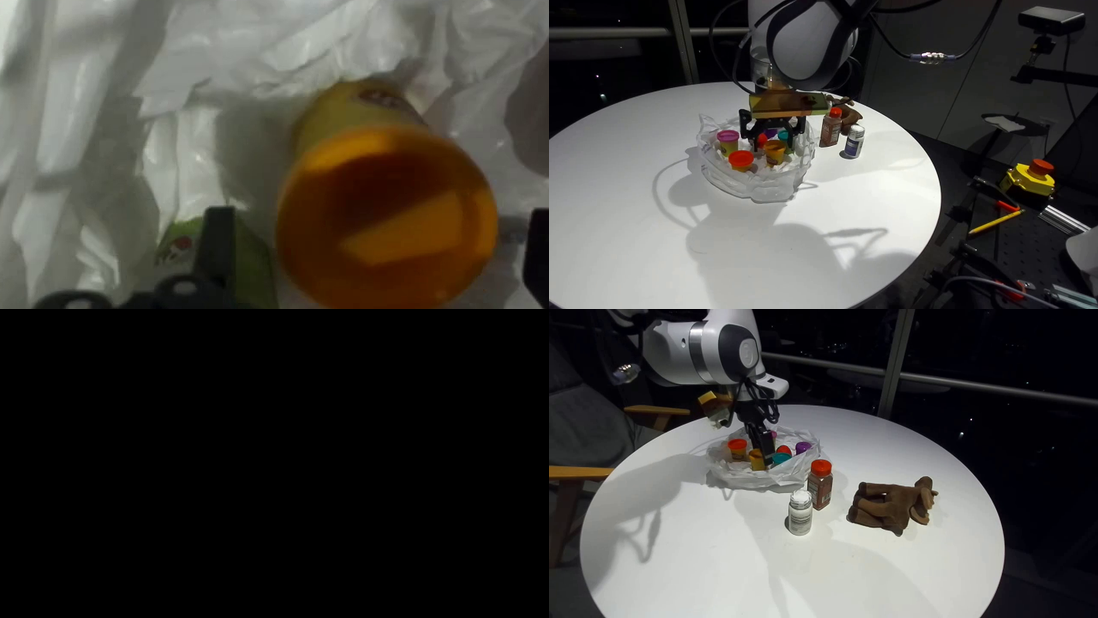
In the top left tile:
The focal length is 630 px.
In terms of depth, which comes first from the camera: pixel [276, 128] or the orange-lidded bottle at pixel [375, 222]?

orange-lidded bottle at pixel [375, 222]

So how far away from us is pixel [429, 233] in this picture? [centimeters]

14.6

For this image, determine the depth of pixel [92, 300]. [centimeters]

11.1

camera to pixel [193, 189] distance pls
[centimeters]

19.3

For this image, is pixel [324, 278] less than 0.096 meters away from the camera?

No

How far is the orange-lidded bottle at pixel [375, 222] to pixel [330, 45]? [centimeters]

5.3

